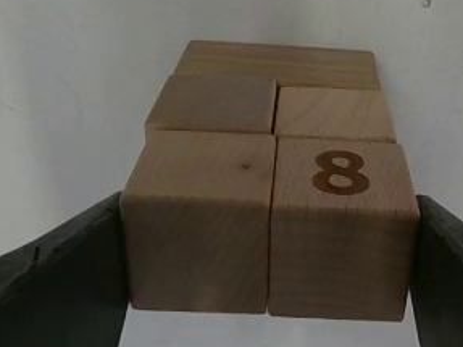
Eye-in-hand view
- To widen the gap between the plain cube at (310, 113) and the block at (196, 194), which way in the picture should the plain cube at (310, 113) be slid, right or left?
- Right
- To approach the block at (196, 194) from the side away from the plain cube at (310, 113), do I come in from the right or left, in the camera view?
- Left
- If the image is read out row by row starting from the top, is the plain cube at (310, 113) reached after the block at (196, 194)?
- No
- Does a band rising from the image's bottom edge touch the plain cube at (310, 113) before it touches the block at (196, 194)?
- No
